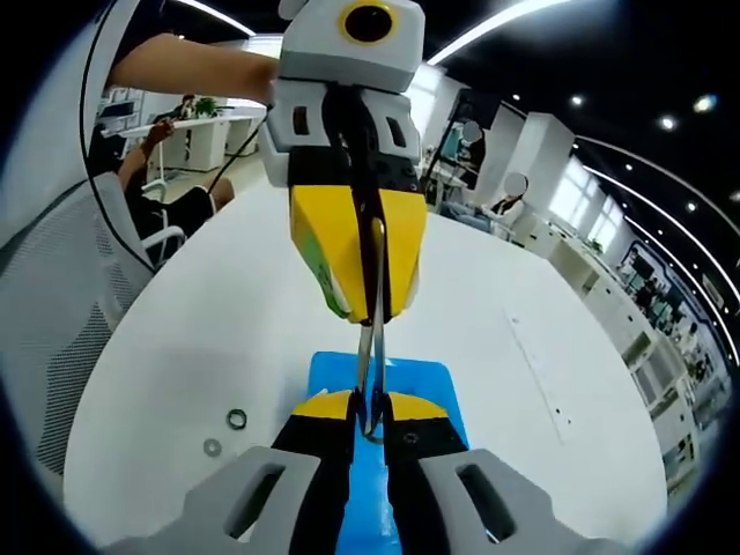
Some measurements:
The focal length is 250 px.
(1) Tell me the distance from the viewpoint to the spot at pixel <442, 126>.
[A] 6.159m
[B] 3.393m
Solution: [B]
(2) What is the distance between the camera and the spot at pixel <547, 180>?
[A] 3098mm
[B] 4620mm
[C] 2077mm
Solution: [A]
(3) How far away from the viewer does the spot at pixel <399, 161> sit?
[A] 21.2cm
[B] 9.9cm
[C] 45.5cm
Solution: [B]
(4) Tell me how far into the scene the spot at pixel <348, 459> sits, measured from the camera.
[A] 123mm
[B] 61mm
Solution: [B]
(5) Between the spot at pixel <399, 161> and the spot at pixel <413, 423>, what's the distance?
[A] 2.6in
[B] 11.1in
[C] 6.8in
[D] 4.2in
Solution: [D]
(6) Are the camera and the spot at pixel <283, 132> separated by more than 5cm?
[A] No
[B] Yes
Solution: [B]
